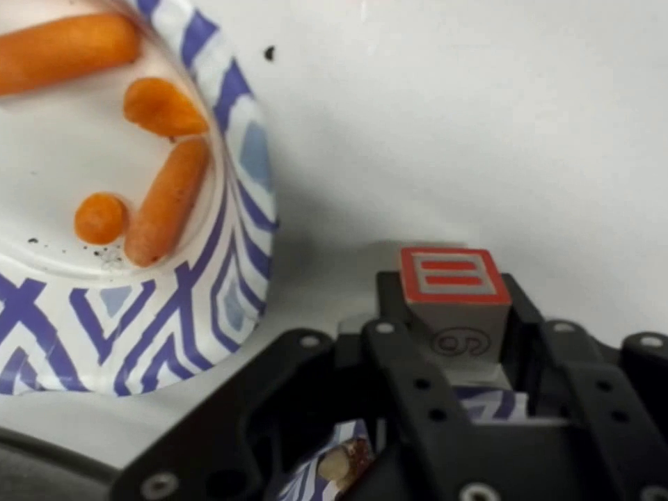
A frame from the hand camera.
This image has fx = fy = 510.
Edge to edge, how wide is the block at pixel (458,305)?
About 2.6 centimetres.

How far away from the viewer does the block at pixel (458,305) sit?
About 13.9 centimetres.

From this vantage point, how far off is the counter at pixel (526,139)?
About 15.4 centimetres.

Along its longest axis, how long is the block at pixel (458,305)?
About 4.1 centimetres.

